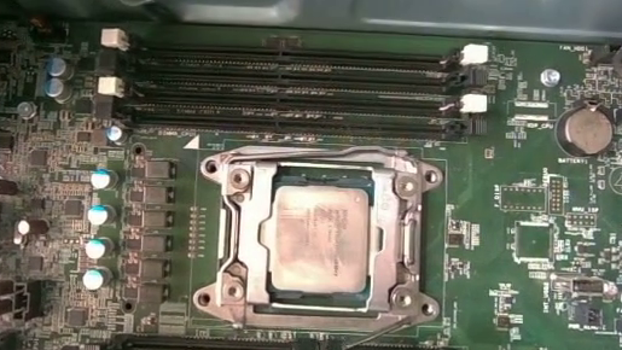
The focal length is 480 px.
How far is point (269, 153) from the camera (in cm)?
20.1
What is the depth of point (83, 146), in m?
0.205
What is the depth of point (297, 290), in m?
0.194
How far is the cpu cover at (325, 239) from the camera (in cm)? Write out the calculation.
Actual span ≈ 8.2 cm
Edges: (222, 236), (420, 242)
Span in pixels = √((420 − 222)² + (242 − 236)²) = 198 px
Distance from the camera = focal length × actual span ÷ span in pixels = 480 × 8.2 ÷ 198 = 19.9 cm
